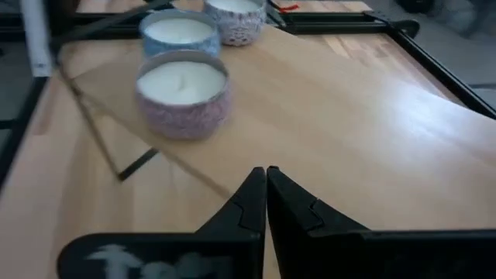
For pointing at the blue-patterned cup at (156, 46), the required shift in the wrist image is up.
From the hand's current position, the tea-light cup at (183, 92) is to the left.
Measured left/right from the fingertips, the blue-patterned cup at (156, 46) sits 7.6 cm to the left.
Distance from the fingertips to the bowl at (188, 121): 6.6 cm.
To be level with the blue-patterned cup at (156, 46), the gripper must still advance 9.6 cm.
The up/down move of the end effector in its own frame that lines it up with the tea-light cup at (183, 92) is 2.8 cm up.
